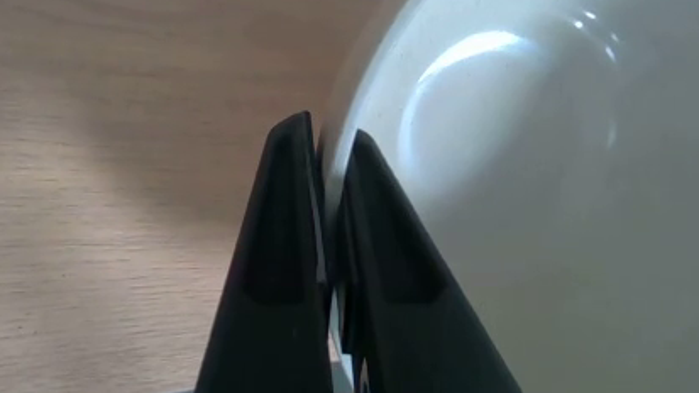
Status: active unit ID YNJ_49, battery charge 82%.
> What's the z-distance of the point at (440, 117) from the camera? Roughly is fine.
Looks like 170 mm.
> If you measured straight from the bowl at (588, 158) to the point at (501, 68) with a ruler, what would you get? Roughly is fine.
Somewhere around 43 mm.
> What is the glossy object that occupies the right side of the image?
It is a white dish that looks like a bowl or a plate.
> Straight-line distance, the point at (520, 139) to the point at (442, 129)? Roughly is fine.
Roughly 28 mm in a straight line.
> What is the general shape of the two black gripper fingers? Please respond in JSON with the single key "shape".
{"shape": "tapered"}
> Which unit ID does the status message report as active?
The status message reports the active unit ID as YNJ_49.
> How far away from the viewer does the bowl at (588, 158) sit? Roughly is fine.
I'd say 188 mm.
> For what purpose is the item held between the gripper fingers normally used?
Holding or serving food
